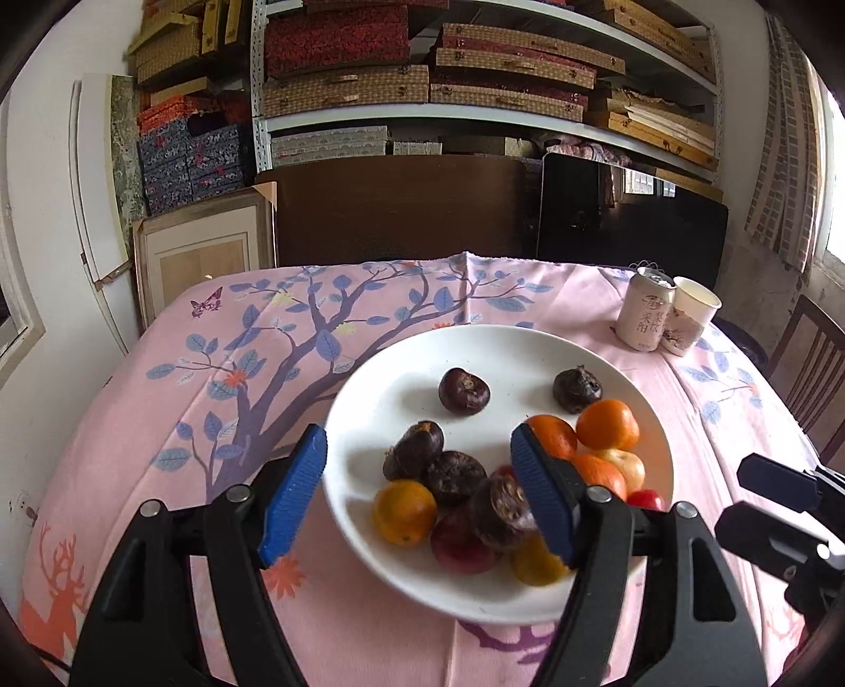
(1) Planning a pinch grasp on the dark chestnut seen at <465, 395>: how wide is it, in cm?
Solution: 4.1 centimetres
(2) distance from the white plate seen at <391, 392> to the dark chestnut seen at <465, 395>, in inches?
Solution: 2.3 inches
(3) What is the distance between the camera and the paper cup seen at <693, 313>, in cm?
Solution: 28.1 centimetres
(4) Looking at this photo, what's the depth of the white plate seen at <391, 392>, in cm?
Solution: 26.3 centimetres
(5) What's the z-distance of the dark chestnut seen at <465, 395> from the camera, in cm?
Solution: 24.8 centimetres
